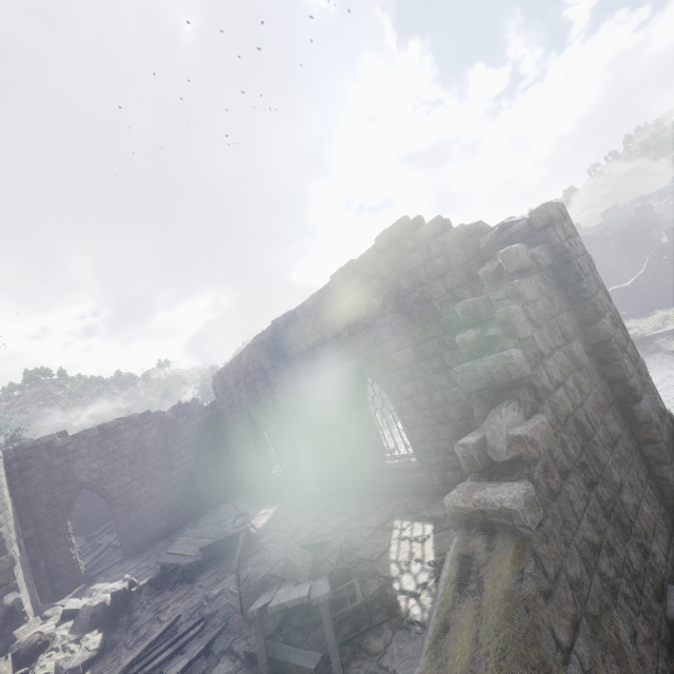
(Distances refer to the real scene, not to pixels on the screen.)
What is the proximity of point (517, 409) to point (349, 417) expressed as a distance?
25.3 ft

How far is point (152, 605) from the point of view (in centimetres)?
1028

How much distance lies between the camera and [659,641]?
12.7ft

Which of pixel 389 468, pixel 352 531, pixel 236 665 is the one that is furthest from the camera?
pixel 389 468

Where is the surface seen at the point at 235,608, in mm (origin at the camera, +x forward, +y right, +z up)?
(8102, -2443, -6519)

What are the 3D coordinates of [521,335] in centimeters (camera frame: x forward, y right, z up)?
(435, 238, 2)

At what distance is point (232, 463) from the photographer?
65.4 ft

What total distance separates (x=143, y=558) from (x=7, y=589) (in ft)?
18.3

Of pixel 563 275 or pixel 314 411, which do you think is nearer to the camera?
pixel 563 275

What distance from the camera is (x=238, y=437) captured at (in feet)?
60.4

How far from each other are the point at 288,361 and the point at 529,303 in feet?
31.3

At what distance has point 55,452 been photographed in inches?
631

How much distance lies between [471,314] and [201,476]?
63.3 feet

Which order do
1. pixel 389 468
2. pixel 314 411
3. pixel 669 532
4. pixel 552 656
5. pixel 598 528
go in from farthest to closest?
1. pixel 314 411
2. pixel 389 468
3. pixel 669 532
4. pixel 598 528
5. pixel 552 656

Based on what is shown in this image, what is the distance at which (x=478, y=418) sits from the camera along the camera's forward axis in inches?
173

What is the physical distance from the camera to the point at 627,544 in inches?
167

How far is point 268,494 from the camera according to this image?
1716cm

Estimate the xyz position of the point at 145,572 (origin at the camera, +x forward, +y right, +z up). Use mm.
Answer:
(13500, -7657, -9429)

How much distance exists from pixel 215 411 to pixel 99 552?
31.0 ft

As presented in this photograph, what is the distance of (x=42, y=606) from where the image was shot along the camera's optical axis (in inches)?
463

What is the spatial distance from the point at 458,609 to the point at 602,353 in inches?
193

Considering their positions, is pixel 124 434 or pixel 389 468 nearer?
pixel 389 468

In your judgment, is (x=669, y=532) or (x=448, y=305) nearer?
(x=669, y=532)
